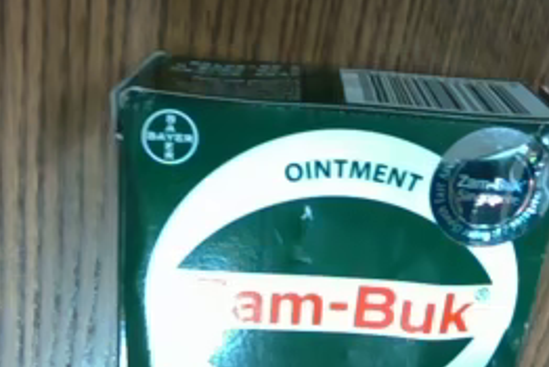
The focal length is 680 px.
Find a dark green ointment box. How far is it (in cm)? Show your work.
Pixel: (340, 191)
Endpoints: (120, 248), (538, 278)
Size in the image = sqrt((538 - 120)^2 + (278 - 248)^2) = 419 px
Physical size: about 6.3 cm
Distance = focal length * physical size / size in the image = 680 * 6.3 / 419 = 10.2 cm
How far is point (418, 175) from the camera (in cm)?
9.6
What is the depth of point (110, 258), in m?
0.13
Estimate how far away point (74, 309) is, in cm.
13.6
